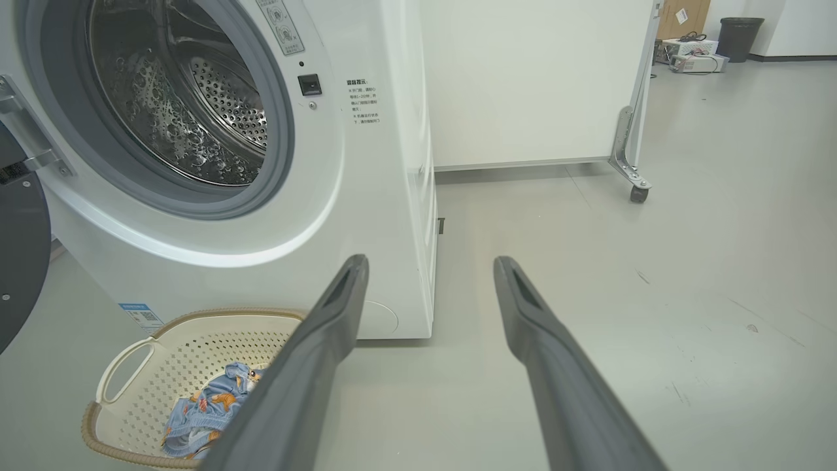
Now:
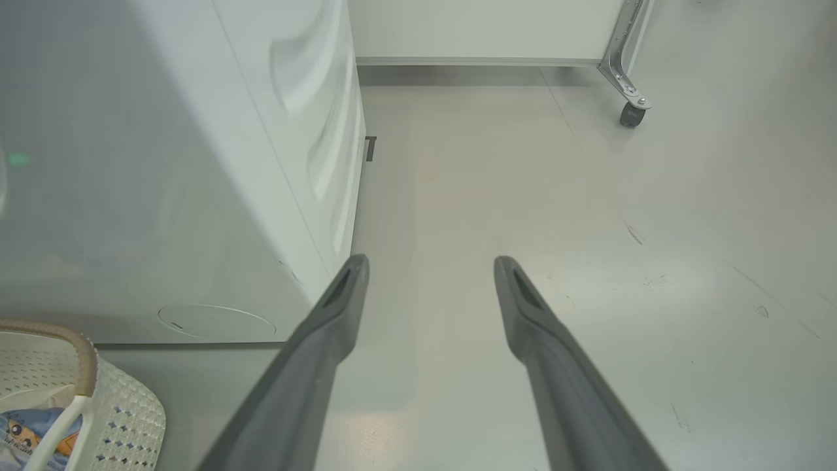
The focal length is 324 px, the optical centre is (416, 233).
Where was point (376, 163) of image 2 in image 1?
[446, 235]
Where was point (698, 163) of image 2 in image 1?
[697, 226]
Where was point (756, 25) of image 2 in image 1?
[757, 114]
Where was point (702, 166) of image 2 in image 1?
[701, 228]
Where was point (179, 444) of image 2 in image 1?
[334, 401]
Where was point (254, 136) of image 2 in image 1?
[416, 209]
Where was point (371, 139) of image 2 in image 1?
[441, 219]
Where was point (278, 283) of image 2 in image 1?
[412, 285]
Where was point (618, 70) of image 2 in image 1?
[624, 162]
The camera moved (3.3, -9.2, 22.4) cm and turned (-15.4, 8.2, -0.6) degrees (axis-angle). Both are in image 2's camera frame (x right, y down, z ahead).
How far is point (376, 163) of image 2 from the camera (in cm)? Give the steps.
Same point in image 1: (446, 235)
Lens distortion: small
With the camera's turn undone = (446, 235) rotated by (15.4, -8.2, 0.6) degrees = (400, 146)
Shift in x = 400 - 376 = 24 px
Pixels from centre = 400 - 416 = -16 px
Depth = (focal length * move right - pixels from centre * move ahead) / shift = (324 * 3.3 - (-16) * 22.4) / 24 = (1069.2 - (-358.4)) / 24 = 1427.6 / 24 = 59.5 cm
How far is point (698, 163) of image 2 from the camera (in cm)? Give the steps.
Same point in image 1: (697, 226)
Lens distortion: too large to triangulate
Estimated depth ~ 59.6 cm
